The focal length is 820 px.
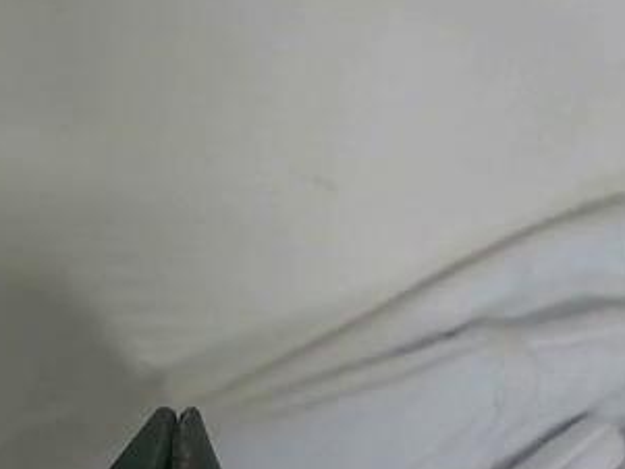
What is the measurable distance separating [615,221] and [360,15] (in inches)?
3.73

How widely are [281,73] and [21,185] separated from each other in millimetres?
57

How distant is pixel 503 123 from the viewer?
0.670 ft

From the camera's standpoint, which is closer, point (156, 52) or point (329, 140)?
point (156, 52)

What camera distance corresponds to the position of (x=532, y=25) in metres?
0.205

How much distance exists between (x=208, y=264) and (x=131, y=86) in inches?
1.48

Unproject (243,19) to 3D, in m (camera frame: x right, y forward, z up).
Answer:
(-0.013, 0.160, 0.040)

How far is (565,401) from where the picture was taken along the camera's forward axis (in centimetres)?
21.1

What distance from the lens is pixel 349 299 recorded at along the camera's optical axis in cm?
18.4

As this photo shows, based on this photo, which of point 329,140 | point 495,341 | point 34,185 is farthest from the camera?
point 495,341

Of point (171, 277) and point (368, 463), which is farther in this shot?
point (368, 463)

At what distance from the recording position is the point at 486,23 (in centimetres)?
19.7

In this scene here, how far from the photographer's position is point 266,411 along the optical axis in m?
0.171

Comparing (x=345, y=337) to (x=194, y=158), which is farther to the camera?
(x=345, y=337)

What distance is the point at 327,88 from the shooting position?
0.173m

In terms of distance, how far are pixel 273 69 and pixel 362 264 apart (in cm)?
4.8

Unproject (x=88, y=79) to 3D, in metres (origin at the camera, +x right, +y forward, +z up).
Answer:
(-0.039, 0.143, 0.027)

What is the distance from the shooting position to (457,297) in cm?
19.8

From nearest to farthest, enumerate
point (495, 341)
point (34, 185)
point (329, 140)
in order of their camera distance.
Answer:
point (34, 185)
point (329, 140)
point (495, 341)

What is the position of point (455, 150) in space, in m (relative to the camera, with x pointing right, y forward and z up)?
(0.032, 0.197, 0.019)

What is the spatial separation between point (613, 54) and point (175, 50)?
0.124 metres

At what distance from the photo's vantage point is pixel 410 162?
0.620ft

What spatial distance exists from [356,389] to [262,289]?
0.107ft
